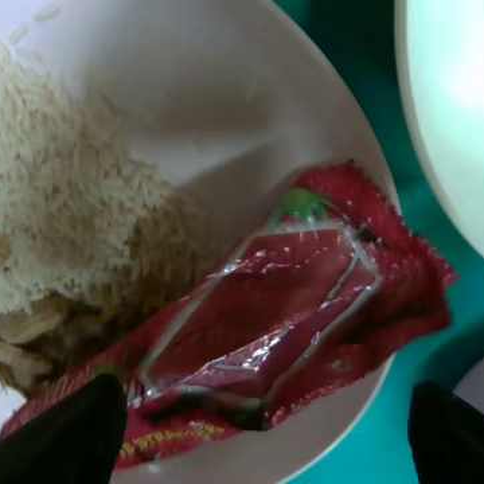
Moving straight along its axis, the tool tip reaches the level of the plate at (233, 93) after 4 cm.
Seen from the wrist camera, the teal tray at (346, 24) is offset from the fingertips by 2 cm right.
The sideways and vertical offset from the gripper's axis to the plate at (233, 93) is 1 cm left and 6 cm up.
Along where the gripper points, the separation between its tips and the teal tray is 5 cm.
